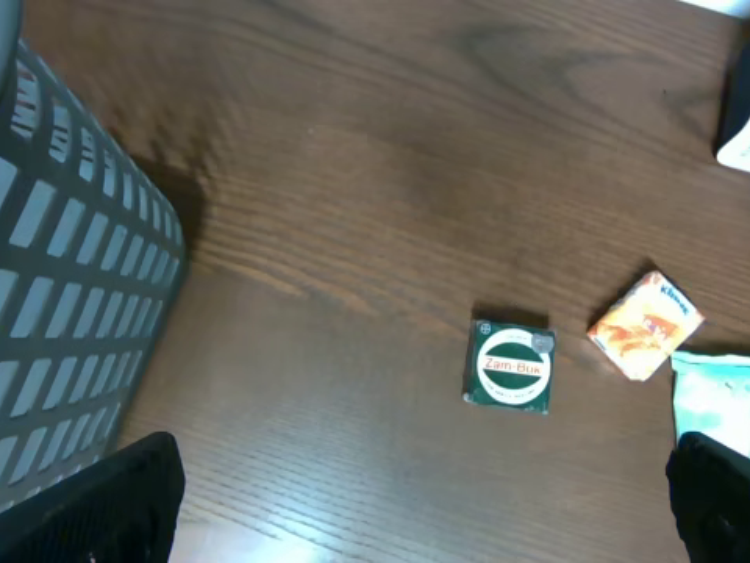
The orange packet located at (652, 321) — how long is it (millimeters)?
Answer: Around 75 mm
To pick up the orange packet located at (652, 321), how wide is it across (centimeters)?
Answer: Around 5.4 cm
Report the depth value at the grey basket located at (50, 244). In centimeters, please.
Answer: Around 21.2 cm
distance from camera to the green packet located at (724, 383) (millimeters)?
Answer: Around 388 mm
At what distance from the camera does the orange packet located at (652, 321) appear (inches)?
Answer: Around 15.3 in
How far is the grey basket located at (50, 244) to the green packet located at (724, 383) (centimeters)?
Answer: Around 43.8 cm
